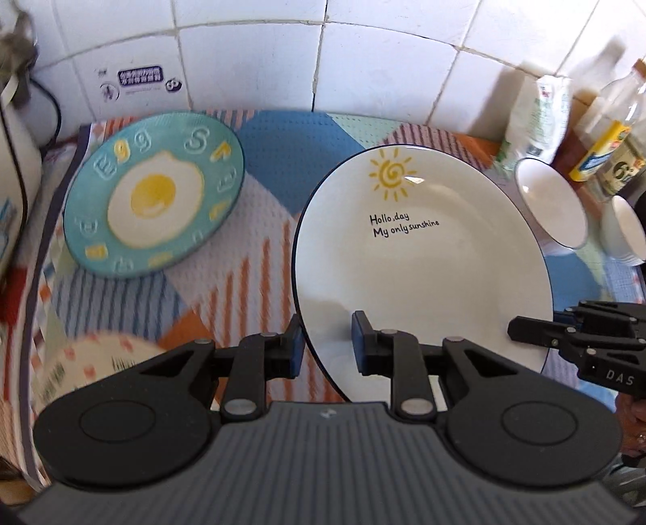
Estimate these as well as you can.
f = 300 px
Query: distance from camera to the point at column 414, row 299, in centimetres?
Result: 19.5 centimetres
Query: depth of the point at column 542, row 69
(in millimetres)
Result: 222 millimetres
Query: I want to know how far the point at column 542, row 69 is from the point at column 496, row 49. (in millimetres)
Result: 71 millimetres
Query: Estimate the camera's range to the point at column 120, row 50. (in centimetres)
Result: 18.7 centimetres
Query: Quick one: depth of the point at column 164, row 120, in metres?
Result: 0.278 metres
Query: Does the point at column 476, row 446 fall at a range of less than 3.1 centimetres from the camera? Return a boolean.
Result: false
